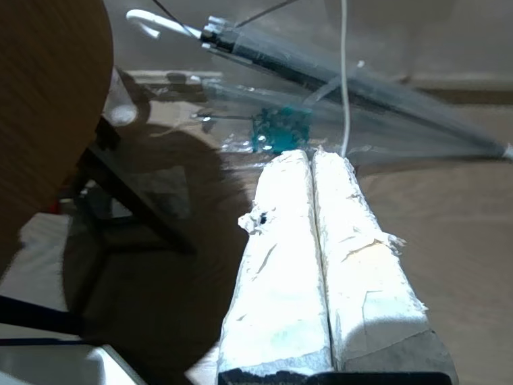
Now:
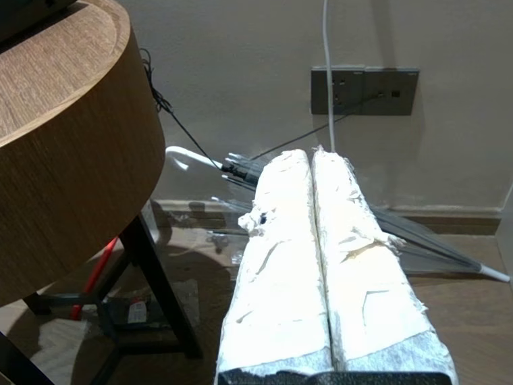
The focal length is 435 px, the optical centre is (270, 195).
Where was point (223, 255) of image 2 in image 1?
[211, 135]
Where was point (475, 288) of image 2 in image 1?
[495, 173]
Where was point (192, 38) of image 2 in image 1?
out of view
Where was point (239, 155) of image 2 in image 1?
[222, 20]
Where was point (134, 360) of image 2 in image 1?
[124, 257]
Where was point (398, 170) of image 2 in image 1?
[423, 34]
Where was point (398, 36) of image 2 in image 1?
out of view
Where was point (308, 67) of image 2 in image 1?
out of view
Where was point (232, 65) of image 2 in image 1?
out of view
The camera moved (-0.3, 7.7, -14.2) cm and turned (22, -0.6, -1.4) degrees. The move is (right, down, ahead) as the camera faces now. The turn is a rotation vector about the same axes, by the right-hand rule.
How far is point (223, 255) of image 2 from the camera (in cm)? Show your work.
Same point in image 1: (211, 135)
Lens distortion: small
Corrected for the turn = (211, 135) rotated by (-22, 0.6, 1.4) degrees = (214, 303)
Disparity in y = 303 - 255 = 48 px
Pixels from centre = 303 - 195 = 108 px
Depth = (focal length * move down - pixels from centre * move ahead) / disparity = (435 * 7.7 - 108 * (-14.2)) / 48 = (3349.5 - (-1533.6)) / 48 = 4883.1 / 48 = 101.7 cm
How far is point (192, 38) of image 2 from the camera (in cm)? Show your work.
Same point in image 1: out of view, so can't triangulate
Depth by eye: about 70.5 cm
